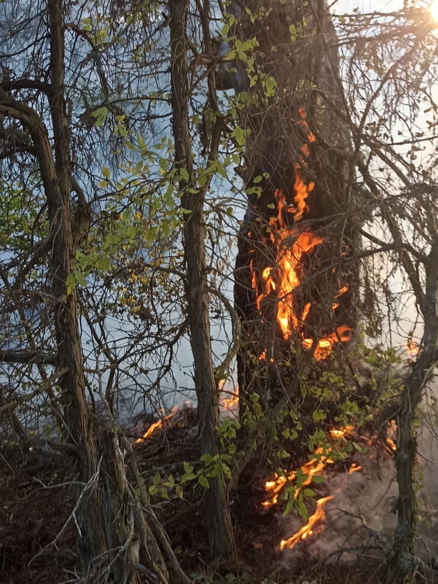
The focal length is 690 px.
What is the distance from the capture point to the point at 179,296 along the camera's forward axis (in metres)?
4.74

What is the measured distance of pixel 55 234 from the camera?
13.9 ft

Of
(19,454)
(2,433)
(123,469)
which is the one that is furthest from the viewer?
(19,454)

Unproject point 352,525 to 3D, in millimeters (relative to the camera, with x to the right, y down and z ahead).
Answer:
(875, 1516, 4640)

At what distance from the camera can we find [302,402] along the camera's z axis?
496 centimetres

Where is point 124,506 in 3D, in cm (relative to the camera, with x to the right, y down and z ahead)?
(-45, 102, 344)

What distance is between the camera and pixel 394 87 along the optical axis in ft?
13.7

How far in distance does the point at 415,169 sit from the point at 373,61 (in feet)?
2.34

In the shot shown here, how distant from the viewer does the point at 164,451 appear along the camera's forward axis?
5564 mm

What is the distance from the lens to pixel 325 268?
4072 mm

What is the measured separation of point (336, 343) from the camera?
4.53 meters

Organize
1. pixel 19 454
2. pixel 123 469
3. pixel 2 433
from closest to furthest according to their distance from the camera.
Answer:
pixel 123 469 < pixel 2 433 < pixel 19 454

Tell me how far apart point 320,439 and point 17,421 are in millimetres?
1720

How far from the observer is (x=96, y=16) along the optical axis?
16.5ft

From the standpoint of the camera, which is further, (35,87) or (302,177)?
(302,177)

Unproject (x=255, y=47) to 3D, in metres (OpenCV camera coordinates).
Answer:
(0.25, -1.71, 4.72)

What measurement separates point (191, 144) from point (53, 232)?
1018 mm

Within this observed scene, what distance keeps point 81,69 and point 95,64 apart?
248 millimetres

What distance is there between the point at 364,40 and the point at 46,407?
2807 mm

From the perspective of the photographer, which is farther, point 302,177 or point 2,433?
point 302,177

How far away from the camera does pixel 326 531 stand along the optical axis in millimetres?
4725

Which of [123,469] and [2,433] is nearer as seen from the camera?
[123,469]

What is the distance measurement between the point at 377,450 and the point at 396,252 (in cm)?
165
